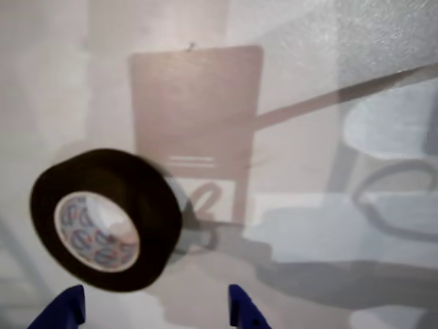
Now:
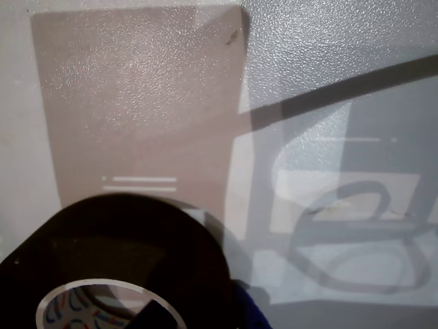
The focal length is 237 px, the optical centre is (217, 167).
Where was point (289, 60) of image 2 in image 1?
moved
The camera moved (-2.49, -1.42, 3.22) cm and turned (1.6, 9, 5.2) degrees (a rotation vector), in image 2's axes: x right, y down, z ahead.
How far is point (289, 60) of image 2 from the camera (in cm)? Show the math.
Match in image 1: it moved, so can't triangulate
Depth ≈ 7.3 cm
